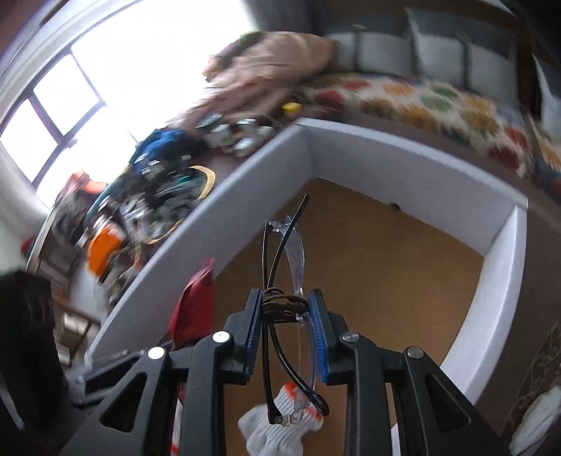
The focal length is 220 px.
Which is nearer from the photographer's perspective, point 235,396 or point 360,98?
point 235,396

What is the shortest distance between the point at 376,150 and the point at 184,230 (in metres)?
0.237

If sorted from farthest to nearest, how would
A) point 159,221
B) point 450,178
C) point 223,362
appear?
point 159,221 → point 450,178 → point 223,362

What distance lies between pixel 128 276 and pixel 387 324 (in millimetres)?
514

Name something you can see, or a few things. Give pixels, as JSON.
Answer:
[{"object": "folded glasses", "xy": [288, 259]}]

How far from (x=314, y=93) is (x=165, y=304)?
0.936 meters

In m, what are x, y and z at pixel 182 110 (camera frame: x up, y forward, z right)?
(0.561, 0.733, -0.438)

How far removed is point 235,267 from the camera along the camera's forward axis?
295 millimetres

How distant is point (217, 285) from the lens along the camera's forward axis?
0.288 meters

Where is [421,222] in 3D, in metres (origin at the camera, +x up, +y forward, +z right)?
(0.023, 0.238, 0.177)

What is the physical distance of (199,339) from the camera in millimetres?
127

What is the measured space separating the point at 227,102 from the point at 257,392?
912 millimetres

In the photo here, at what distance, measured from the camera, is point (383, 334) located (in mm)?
189

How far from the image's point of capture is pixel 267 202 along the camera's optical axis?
0.970 feet

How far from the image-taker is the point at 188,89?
79.28 inches

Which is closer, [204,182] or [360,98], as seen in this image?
[204,182]

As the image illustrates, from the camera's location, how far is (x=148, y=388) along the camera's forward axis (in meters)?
0.046

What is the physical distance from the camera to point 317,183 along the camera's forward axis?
33.3 centimetres
